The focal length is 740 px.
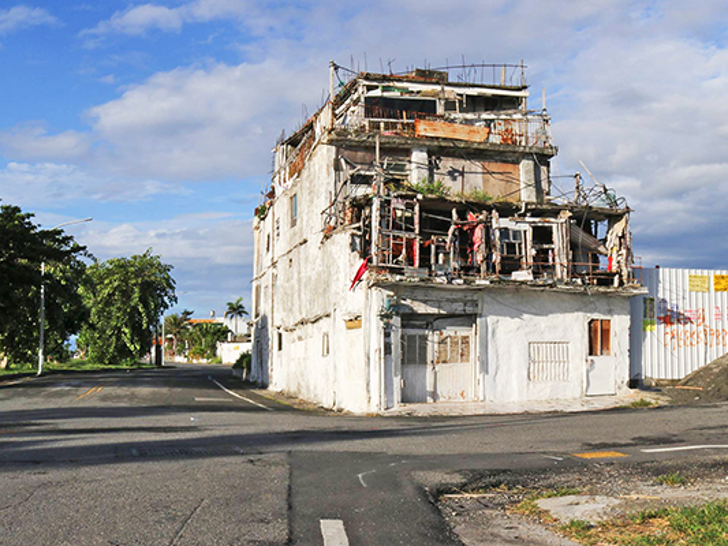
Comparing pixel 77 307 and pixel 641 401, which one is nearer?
pixel 641 401

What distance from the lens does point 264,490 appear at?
8.27 metres

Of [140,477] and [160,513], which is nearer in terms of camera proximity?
[160,513]

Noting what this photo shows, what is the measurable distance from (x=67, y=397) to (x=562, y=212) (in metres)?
18.2

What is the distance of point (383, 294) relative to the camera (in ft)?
72.3

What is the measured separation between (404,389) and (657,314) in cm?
1048

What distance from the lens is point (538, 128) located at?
32333mm

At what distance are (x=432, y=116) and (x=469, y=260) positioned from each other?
9.08 m

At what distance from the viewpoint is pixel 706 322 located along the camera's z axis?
88.0 ft

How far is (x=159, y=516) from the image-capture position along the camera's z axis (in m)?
6.94

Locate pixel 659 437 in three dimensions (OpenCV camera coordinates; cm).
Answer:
(525, 293, 1308)

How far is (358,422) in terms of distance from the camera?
17.9 metres

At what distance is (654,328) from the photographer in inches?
1046

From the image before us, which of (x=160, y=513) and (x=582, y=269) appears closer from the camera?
(x=160, y=513)

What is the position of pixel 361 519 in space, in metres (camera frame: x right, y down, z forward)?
(-0.03, 2.38, 7.14)

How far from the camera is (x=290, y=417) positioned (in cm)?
1879

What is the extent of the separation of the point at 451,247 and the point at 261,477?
15.5m

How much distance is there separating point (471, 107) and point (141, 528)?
30058mm

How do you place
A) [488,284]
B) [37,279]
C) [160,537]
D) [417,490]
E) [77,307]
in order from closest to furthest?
[160,537] < [417,490] < [488,284] < [37,279] < [77,307]

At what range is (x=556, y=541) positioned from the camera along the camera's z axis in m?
6.61

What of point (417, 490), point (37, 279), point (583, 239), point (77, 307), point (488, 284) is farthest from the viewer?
point (77, 307)

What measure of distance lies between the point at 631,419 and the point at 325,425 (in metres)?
6.77

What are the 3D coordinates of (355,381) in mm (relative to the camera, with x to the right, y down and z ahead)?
(-251, 3350, 22834)
